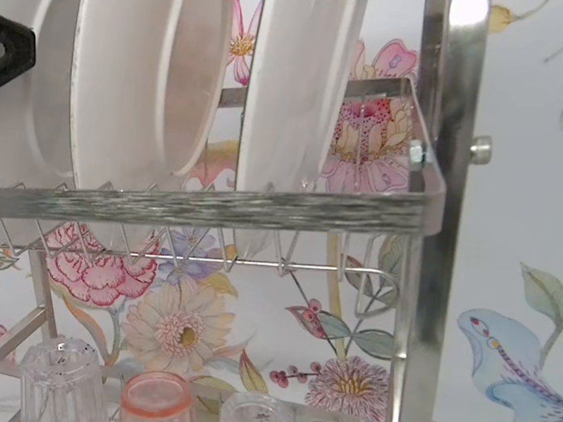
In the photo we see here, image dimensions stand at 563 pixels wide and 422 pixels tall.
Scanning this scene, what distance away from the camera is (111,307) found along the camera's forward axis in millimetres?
628

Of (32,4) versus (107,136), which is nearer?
(107,136)

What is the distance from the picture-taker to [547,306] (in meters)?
0.549

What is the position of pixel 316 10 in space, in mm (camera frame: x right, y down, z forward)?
(8, -65, 212)

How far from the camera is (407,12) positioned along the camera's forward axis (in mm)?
500

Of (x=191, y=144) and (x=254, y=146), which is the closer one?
(x=254, y=146)

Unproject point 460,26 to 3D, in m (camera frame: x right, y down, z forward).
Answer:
(0.056, -0.059, 0.229)

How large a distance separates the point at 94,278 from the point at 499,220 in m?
0.401

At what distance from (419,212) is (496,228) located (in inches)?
15.10

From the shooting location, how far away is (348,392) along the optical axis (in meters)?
0.599

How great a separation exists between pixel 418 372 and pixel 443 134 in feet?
0.317

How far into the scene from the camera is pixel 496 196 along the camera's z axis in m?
0.530

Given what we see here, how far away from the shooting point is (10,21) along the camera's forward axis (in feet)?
0.723

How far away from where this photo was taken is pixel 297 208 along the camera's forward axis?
0.180 m

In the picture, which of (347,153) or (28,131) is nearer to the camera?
(28,131)

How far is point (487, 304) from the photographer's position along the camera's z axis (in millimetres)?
558

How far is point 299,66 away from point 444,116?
0.186 ft
